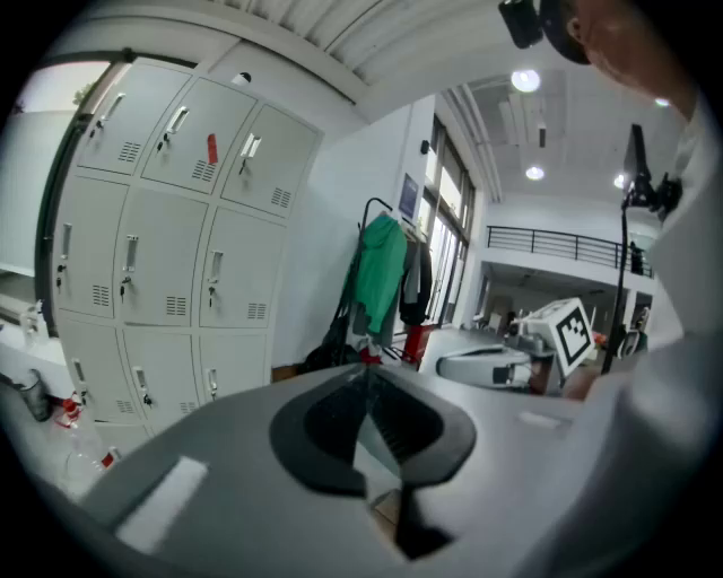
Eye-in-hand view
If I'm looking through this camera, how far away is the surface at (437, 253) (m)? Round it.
3.29 m
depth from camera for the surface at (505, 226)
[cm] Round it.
489 cm
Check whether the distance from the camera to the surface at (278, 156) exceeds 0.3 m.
yes
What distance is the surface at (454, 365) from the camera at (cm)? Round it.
16 cm
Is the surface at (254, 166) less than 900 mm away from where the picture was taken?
yes
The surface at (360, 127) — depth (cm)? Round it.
120 cm
